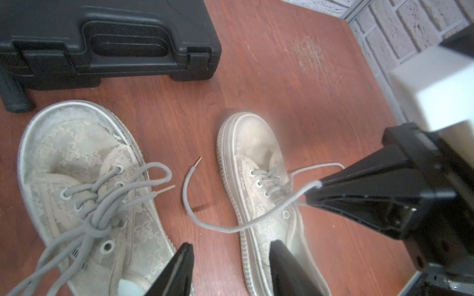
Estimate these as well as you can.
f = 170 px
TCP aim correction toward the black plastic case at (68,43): left 0.159 m, up 0.104 m
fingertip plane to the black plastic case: 0.125 m
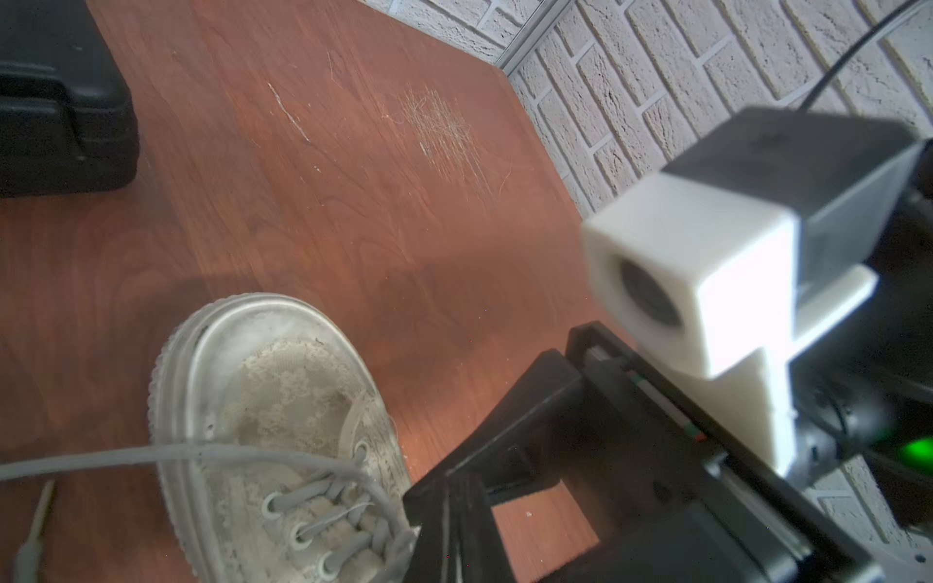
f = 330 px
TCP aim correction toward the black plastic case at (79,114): left 0.150 m, up 0.092 m
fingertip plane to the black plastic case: 0.085 m
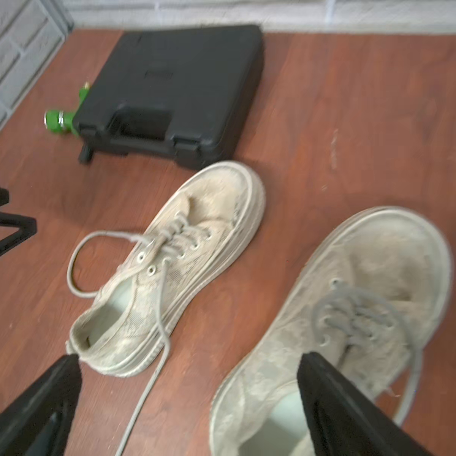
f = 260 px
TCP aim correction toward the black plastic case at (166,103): left 0.033 m, up 0.071 m
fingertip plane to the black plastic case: 0.278 m
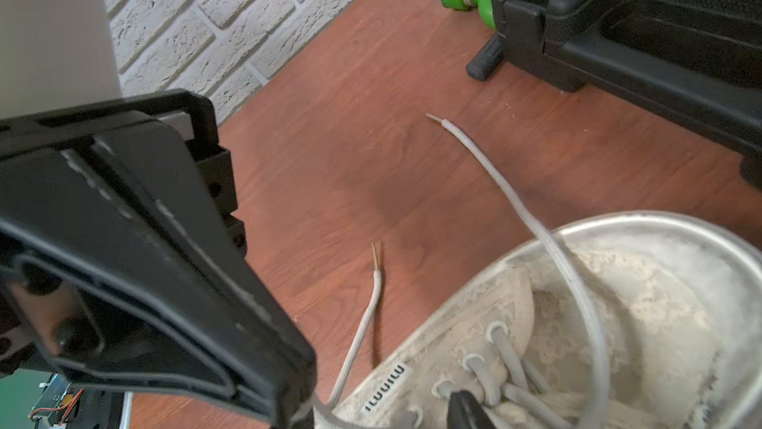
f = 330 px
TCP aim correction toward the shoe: right 0.096 m, up 0.012 m
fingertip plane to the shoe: 0.012 m
